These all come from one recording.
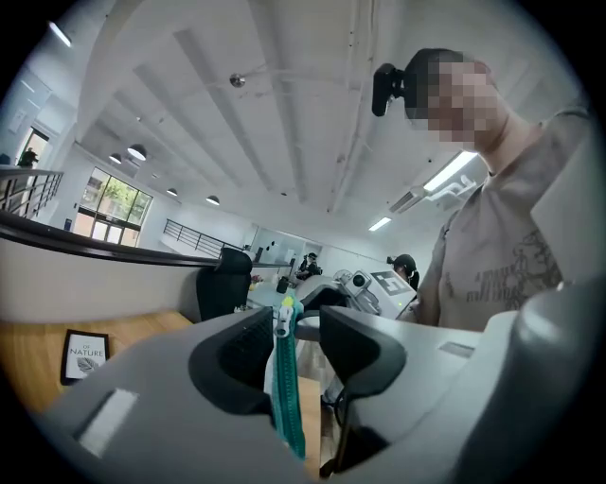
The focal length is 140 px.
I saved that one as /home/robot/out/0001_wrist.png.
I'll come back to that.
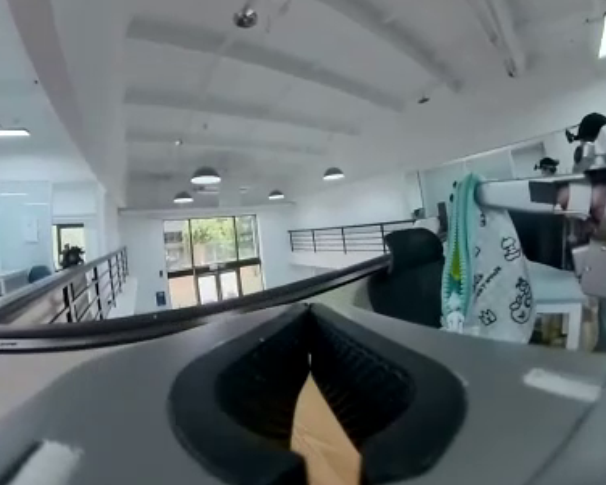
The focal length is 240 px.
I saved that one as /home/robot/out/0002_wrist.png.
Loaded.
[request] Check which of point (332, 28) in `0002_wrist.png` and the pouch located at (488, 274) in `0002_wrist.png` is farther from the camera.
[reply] Point (332, 28) in `0002_wrist.png`.
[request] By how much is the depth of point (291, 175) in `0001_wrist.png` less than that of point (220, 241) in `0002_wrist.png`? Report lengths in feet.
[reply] 7.7 feet.
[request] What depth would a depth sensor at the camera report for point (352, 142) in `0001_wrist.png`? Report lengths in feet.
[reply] 6.9 feet.
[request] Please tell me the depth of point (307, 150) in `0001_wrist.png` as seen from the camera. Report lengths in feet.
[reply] 9.8 feet.
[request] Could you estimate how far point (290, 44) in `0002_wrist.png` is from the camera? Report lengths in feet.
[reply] 8.9 feet.
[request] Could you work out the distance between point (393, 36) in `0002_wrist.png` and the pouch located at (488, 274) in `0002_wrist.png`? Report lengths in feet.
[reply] 12.2 feet.
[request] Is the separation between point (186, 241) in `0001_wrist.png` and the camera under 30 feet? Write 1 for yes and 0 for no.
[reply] 1
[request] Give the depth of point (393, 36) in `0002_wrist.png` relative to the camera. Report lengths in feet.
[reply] 7.9 feet.
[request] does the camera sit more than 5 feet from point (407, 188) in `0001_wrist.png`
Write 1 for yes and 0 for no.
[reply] 1
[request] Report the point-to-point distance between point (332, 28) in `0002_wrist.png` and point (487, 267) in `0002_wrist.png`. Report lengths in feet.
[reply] 11.7 feet.
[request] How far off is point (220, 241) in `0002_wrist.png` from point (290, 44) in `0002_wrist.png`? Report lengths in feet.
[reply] 17.4 feet.
